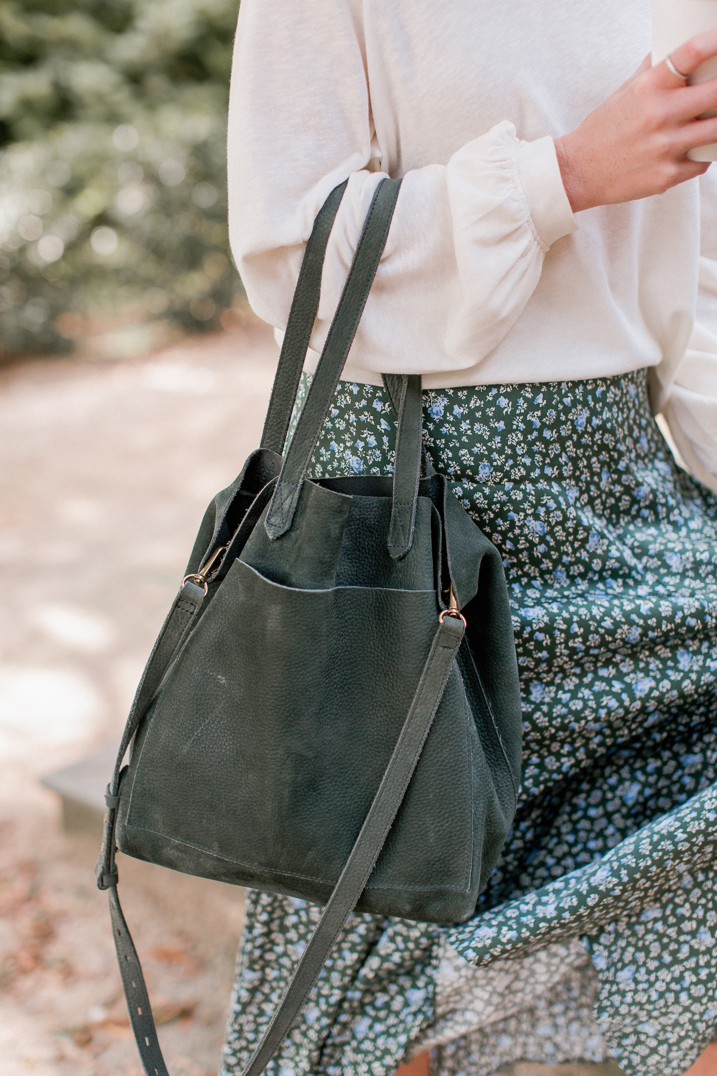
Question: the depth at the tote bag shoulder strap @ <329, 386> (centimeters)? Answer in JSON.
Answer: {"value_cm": 101.6}

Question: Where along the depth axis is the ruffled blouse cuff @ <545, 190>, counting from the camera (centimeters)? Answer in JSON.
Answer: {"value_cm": 98.4}

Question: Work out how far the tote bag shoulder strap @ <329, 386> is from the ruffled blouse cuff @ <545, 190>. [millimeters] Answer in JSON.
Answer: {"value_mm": 202}

